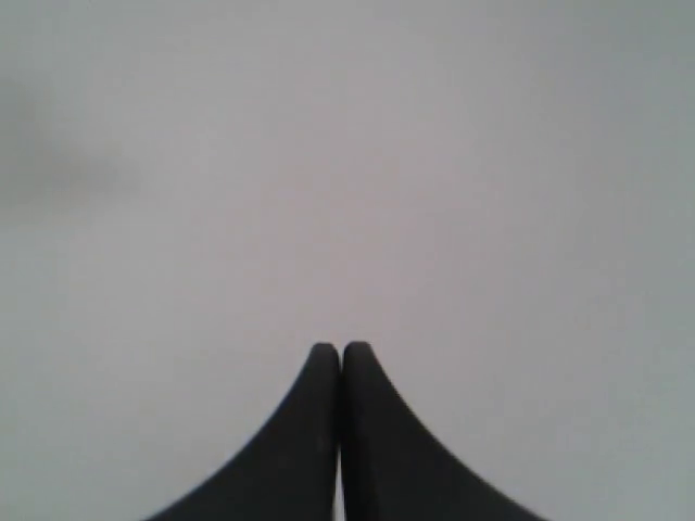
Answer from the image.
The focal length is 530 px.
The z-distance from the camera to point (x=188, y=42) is 429 millimeters.
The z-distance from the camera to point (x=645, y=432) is 455 millimeters.
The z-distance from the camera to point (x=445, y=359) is 440 millimeters.
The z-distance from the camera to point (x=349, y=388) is 97 millimeters.
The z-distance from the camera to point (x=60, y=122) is 424 millimeters.
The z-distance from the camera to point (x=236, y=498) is 63 millimeters.
